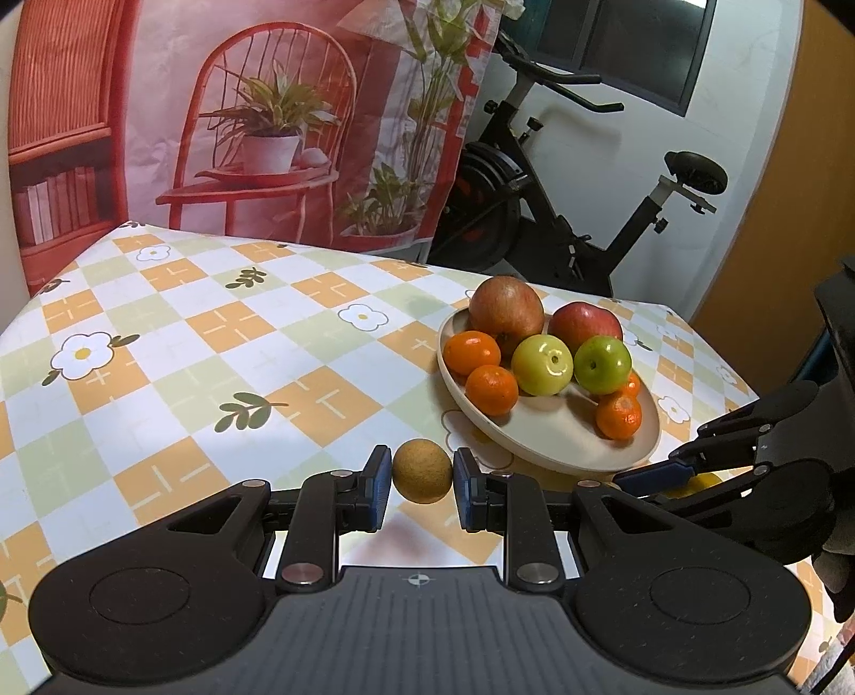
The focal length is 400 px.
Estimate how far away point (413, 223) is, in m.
1.236
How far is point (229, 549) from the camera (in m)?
0.062
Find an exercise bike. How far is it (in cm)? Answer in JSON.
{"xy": [482, 228], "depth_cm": 134.7}
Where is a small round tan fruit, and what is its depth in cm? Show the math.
Pixel: (420, 464)
Opposite edges: (421, 439), (421, 503)
Span in the image = 503 − 439 = 64 px
Actual span ≈ 2.4 cm
Distance from the camera = focal length × actual span / span in the image = 400 × 2.4 / 64 = 15.0 cm
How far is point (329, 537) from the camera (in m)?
0.071
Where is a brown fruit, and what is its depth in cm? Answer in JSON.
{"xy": [506, 310], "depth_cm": 30.1}
